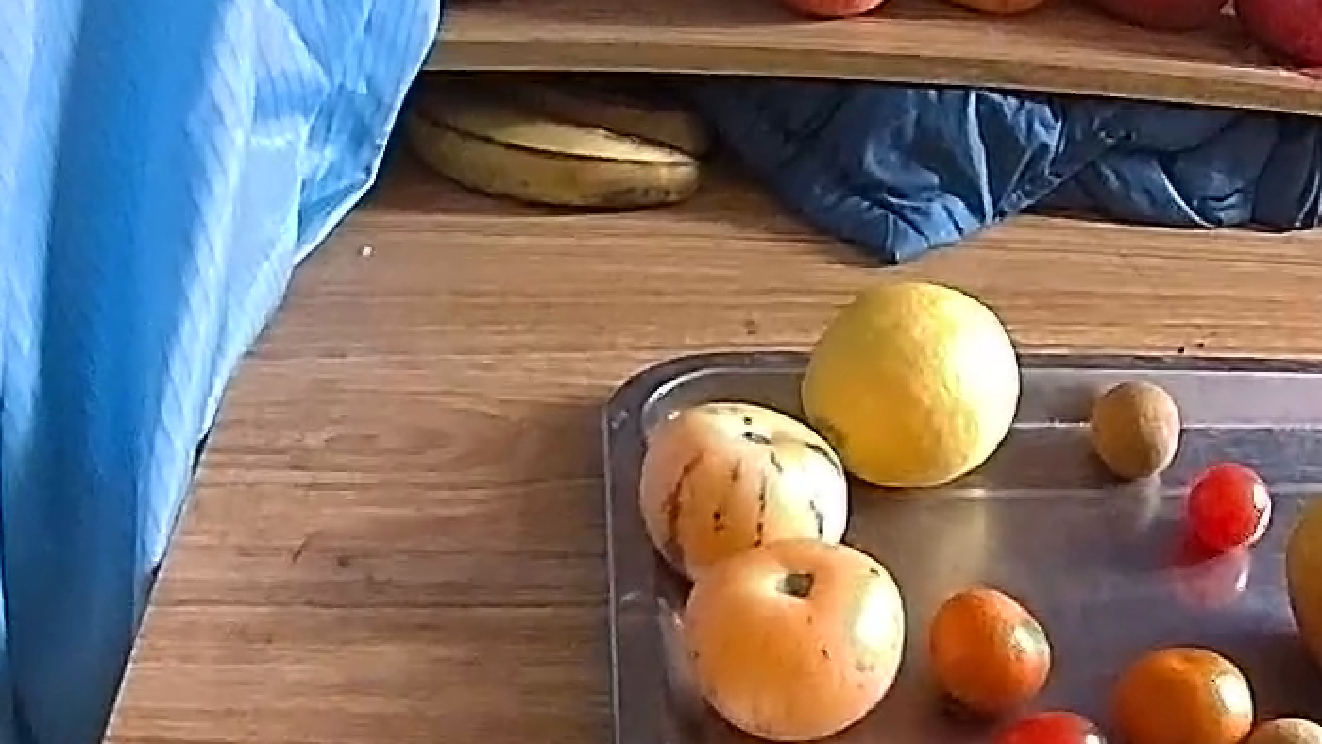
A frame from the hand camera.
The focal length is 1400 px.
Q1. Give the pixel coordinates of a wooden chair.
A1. can't see any wooden chair

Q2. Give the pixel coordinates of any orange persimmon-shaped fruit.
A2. (794, 639)

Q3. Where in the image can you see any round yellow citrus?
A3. (913, 384)

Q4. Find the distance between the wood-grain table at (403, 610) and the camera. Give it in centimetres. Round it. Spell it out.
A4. thirty-four centimetres

